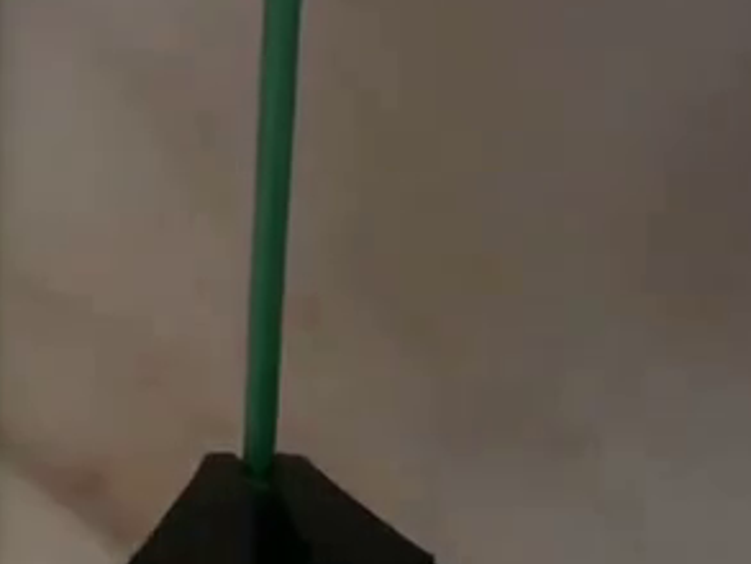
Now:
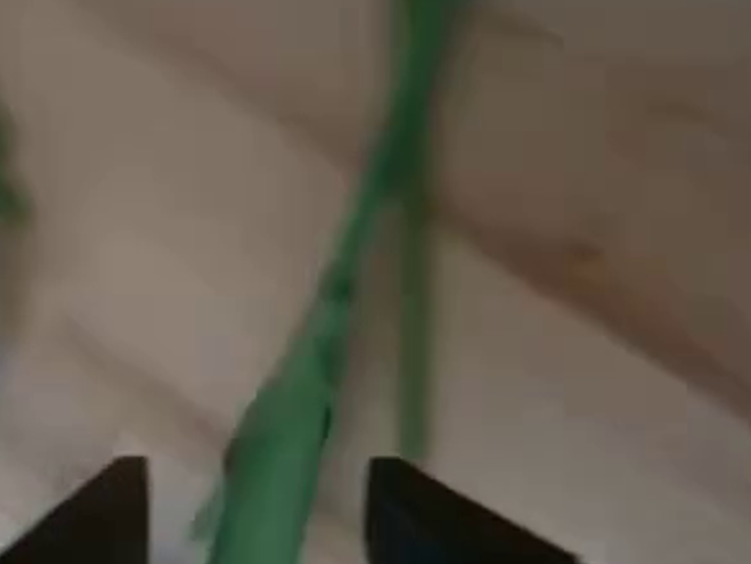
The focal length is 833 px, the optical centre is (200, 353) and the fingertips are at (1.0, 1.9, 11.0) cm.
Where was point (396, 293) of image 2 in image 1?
out of view
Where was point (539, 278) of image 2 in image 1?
[59, 495]
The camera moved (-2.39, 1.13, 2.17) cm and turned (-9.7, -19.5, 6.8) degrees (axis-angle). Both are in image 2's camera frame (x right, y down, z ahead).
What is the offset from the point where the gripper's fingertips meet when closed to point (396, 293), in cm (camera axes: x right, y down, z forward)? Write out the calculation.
Match in image 1: out of view, so can't triangulate
Estimated depth ~ 14.2 cm
Right of the camera = (x - centre x) * depth / focal length = (396 - 200) * 14.2 / 833 = 3.3 cm
Down from the camera = (y - centre y) * depth / focal length = (293 - 353) * 14.2 / 833 = -1.0 cm
From the fingertips = (right, down, depth) - fingertips = (3.3, -1.0, 14.2) - (1.0, 1.9, 11.0) = (2.3, -2.9, 3.2) cm
Between the fingers? no
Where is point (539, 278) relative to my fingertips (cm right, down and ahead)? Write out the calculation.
Match in image 1: (59, 495)
Lens distortion: small
Corrected for the turn = (59, 495) rotated by (9.7, 19.5, -6.8) degrees = (355, 350)
Parallax in x = 355 - 539 = -184 px
Pixels from centre = 355 - 200 = 155 px
Depth = (focal length * move right - pixels from centre * move ahead) / parallax = (833 * (-2.39) - 155 * 2.17) / (-184) = (-1990.87 - 336.35) / (-184) = -2327.22 / (-184) = 12.6 cm
Right of the camera = (x - centre x) * depth / focal length = (539 - 200) * 12.6 / 833 = 5.1 cm
Down from the camera = (y - centre y) * depth / focal length = (278 - 353) * 12.6 / 833 = -1.1 cm
From the fingertips = (right, down, depth) - fingertips = (5.1, -1.1, 12.6) - (1.0, 1.9, 11.0) = (4.1, -3.0, 1.6) cm
Between the fingers? no
